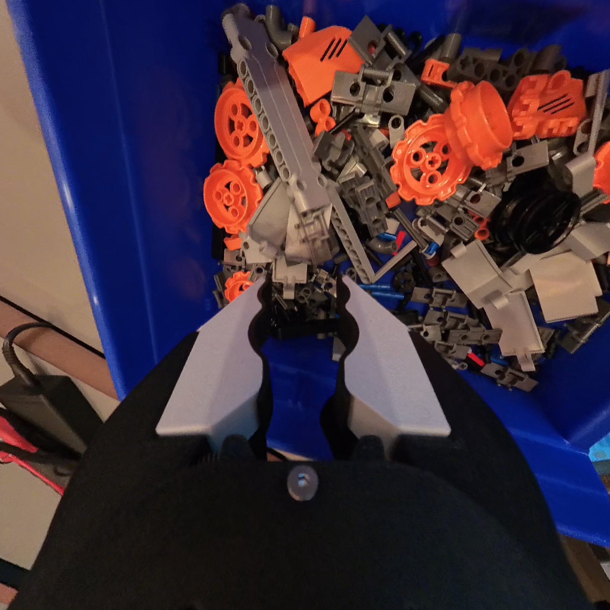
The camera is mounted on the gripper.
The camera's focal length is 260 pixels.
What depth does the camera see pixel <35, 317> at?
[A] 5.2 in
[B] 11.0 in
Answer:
[B] 11.0 in
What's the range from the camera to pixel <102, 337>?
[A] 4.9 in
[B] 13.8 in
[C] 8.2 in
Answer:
[A] 4.9 in
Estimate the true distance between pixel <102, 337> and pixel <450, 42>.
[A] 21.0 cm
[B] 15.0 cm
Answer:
[A] 21.0 cm
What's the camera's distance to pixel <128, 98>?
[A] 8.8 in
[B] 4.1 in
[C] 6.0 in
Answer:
[B] 4.1 in
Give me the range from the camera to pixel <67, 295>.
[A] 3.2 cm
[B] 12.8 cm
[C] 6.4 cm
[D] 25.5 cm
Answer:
[D] 25.5 cm
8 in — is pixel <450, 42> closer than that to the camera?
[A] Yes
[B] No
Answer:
[A] Yes
